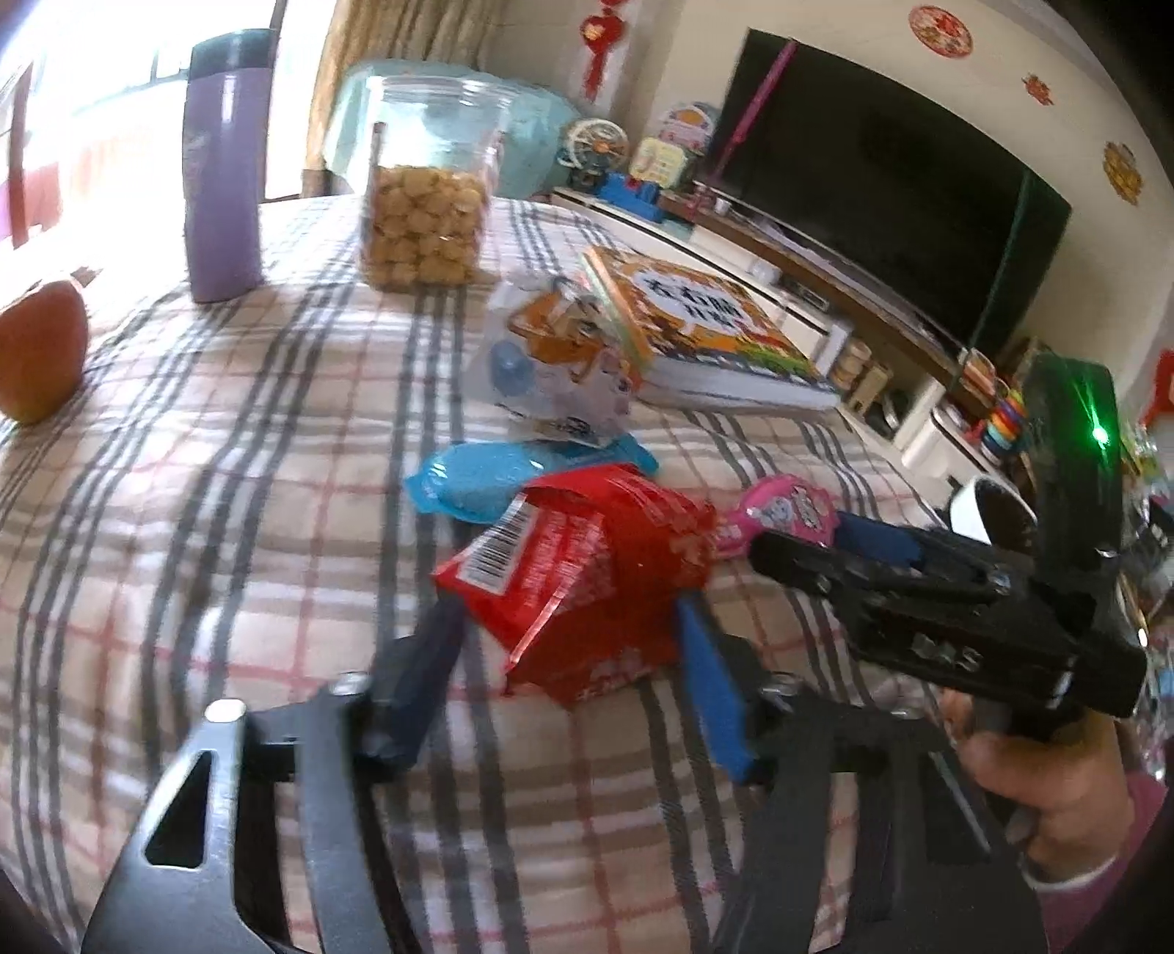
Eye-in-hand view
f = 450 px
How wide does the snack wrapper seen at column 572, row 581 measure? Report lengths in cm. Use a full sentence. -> The snack wrapper seen at column 572, row 581 is approximately 7.4 centimetres in width.
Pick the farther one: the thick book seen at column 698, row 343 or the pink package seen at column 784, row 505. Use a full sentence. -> From the camera's viewpoint, the farther of the thick book seen at column 698, row 343 and the pink package seen at column 784, row 505 is the thick book.
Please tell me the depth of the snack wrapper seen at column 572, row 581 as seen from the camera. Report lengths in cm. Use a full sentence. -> The snack wrapper seen at column 572, row 581 lies at roughly 10.3 centimetres from the camera.
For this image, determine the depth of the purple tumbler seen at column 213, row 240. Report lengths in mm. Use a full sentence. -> Seen from the camera, the purple tumbler seen at column 213, row 240 lies at a depth of 200 millimetres.
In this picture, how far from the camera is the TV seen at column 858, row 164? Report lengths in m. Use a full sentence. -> The camera sees the TV seen at column 858, row 164 at a depth of 0.923 metres.
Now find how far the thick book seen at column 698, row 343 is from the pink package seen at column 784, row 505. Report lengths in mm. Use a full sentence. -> The real-world distance between the pink package seen at column 784, row 505 and the thick book seen at column 698, row 343 is approximately 124 millimetres.
